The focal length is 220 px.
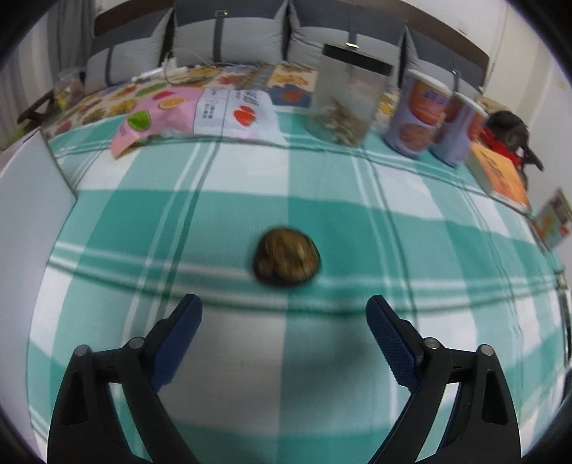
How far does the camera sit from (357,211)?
0.593 ft

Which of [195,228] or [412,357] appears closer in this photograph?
[412,357]

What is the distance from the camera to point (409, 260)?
0.158 meters

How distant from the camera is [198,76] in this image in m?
0.623

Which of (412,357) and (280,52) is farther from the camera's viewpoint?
(280,52)

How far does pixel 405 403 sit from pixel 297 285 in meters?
0.110

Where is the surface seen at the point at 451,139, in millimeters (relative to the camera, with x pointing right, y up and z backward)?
(256, 148, -239)

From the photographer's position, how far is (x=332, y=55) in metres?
0.173

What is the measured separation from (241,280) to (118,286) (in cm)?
9.1

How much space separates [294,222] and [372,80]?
0.183 metres

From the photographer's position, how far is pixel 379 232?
0.560 feet

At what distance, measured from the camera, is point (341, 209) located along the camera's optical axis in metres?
0.180

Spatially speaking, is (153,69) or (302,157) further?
(153,69)

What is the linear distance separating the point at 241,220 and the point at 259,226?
1.5 centimetres

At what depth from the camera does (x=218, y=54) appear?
688 mm

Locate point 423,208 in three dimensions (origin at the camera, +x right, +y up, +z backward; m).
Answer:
(0.147, 0.029, -0.197)

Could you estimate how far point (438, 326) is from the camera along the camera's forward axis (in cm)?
12.7

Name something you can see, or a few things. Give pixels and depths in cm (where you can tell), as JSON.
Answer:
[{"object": "clear jar", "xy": [347, 104]}, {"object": "book", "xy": [501, 175]}, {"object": "pink packet", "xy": [157, 118], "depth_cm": 19.2}, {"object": "brown fruit", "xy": [286, 261], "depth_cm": 12.5}]
